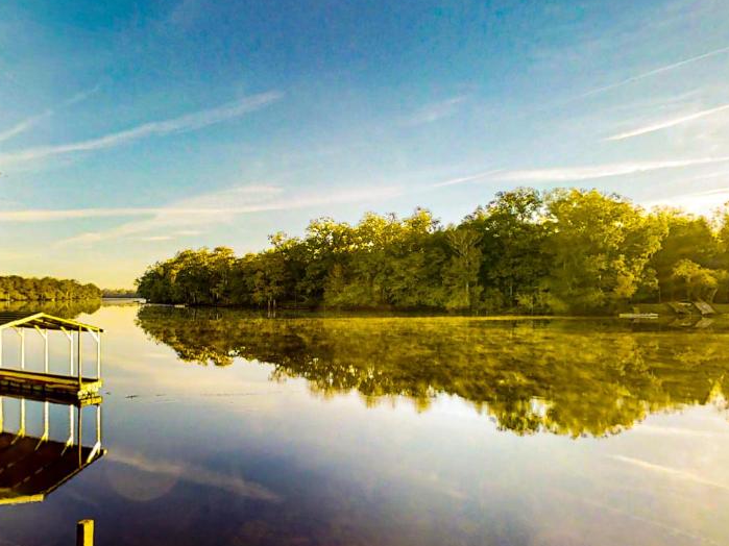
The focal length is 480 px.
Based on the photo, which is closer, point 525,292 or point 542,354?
point 542,354

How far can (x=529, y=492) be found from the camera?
10.4 metres

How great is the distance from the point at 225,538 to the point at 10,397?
14.7 meters

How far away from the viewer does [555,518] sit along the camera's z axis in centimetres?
930

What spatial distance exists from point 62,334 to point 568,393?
4390cm

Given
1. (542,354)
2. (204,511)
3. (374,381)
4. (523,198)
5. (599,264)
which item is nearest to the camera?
(204,511)

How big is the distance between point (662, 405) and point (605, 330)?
2567cm

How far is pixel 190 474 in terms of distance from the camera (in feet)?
35.0

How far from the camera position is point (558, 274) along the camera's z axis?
6126 cm

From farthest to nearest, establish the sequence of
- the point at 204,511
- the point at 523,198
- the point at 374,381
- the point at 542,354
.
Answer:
the point at 523,198 > the point at 542,354 > the point at 374,381 > the point at 204,511

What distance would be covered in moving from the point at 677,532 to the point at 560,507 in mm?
1791

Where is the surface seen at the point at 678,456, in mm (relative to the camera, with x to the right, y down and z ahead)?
(7625, 4586, 12806)

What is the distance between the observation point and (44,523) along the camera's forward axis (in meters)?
7.88

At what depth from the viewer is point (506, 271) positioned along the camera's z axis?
213 ft

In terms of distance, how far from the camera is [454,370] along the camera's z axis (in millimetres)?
24366

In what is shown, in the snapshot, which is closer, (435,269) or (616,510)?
(616,510)

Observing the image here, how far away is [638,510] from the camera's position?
9802 mm

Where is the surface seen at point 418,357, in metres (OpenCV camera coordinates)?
(2.94, 4.94, 28.00)

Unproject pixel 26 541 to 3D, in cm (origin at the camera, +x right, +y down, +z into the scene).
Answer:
(-570, 454, 718)

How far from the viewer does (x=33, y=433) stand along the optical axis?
12857 mm

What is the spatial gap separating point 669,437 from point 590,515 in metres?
6.38

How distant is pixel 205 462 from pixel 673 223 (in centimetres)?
6797

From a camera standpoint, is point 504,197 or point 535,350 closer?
point 535,350
